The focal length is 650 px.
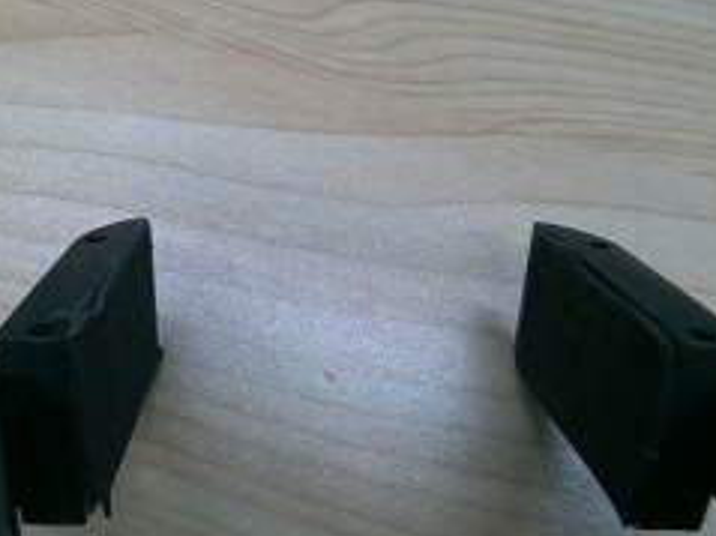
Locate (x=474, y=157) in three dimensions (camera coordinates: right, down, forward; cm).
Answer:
(2.2, -2.2, 12.9)

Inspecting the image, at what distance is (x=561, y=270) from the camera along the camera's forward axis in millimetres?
86

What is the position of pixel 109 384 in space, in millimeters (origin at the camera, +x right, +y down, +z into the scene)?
(-28, 13, 71)

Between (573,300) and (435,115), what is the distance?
62mm

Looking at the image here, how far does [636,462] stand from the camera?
0.07 metres

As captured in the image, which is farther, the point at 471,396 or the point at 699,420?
the point at 471,396

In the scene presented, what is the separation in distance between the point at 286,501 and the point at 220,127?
0.07 meters

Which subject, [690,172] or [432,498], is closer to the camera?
[432,498]

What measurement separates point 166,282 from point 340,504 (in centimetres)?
4.6

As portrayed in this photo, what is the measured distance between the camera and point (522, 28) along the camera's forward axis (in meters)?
0.15

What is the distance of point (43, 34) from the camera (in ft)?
0.44

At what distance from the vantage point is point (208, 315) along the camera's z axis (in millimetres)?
108

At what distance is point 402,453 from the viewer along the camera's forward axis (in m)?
0.10

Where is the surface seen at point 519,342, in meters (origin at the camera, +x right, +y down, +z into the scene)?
(0.026, 0.012, 0.109)

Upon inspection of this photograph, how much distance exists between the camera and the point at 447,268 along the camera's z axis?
11.7 centimetres

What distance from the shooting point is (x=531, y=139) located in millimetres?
133

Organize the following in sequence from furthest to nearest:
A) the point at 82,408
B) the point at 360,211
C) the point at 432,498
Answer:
the point at 360,211 → the point at 432,498 → the point at 82,408

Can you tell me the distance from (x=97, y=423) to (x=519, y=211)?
0.281 ft

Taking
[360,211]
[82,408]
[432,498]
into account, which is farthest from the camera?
[360,211]

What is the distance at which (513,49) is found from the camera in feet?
0.47

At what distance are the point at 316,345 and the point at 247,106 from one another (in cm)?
5.3

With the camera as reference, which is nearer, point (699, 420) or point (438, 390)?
point (699, 420)

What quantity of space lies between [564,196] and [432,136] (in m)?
0.03
